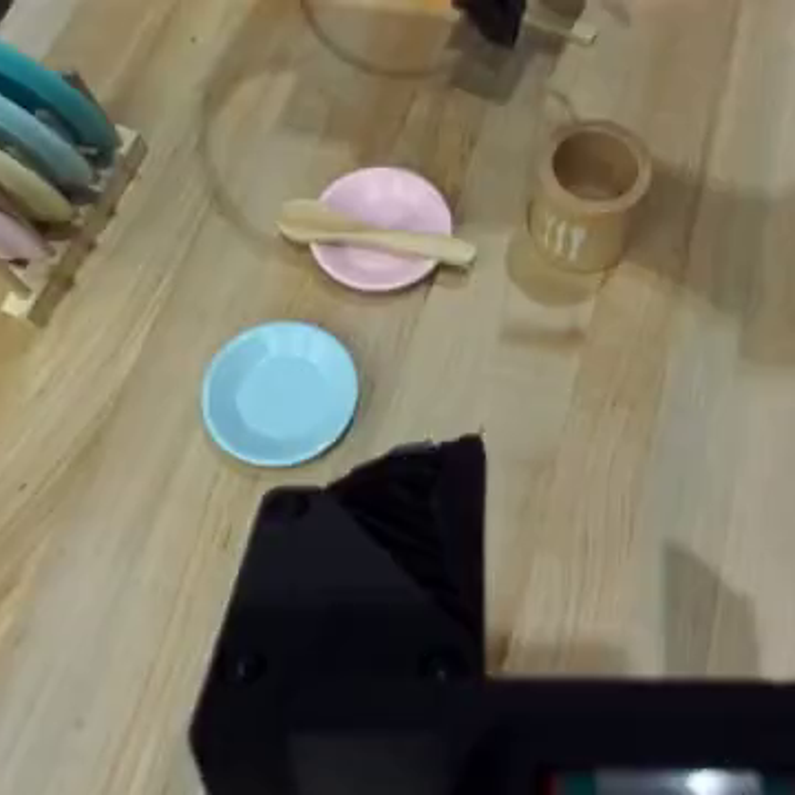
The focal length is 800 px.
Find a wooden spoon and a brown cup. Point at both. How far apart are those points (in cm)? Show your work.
Wooden spoon: at (310, 221), depth ≈ 43.9 cm
Brown cup: at (595, 166), depth ≈ 42.9 cm
Difference in the image plane ≈ 15.6 cm
Depth difference = 43.9 - 42.9 = 1.0 cm
Distance = sqrt(difference in the image plane^2 + depth difference^2) = sqrt(15.6^2 + 1.0^2) = 15.6 cm
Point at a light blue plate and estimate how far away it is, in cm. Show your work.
Pixel: (281, 376)
Edge pixels: (202, 395), (356, 395)
Size in pixels = 356 - 202 = 154 px
Actual size ≈ 7.8 cm
Distance from the camera = focal length * actual size / size in pixels = 800 * 7.8 / 154 = 40.5 cm
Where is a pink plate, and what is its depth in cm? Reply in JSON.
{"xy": [389, 197], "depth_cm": 45.6}
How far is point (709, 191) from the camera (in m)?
0.472
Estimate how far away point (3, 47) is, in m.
0.365
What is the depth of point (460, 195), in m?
0.467
